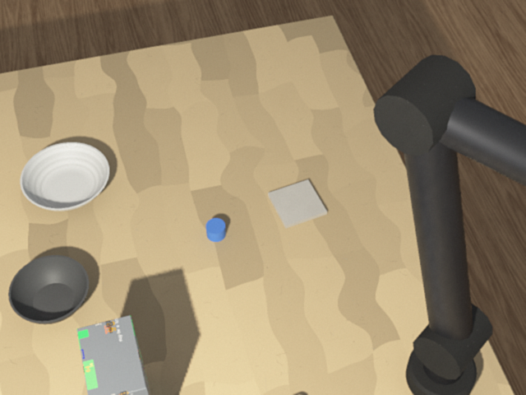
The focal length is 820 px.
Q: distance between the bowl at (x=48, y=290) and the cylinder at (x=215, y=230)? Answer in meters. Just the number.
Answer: 0.259
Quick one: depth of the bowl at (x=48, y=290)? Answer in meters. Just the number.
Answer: 1.199
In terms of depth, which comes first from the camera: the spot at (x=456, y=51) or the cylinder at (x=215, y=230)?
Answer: cylinder at (x=215, y=230)
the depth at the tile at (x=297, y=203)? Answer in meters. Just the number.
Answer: 1.290
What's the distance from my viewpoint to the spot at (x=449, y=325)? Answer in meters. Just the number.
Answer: 0.969
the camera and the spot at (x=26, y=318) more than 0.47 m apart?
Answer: yes
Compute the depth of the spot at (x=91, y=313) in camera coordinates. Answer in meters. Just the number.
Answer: 1.179
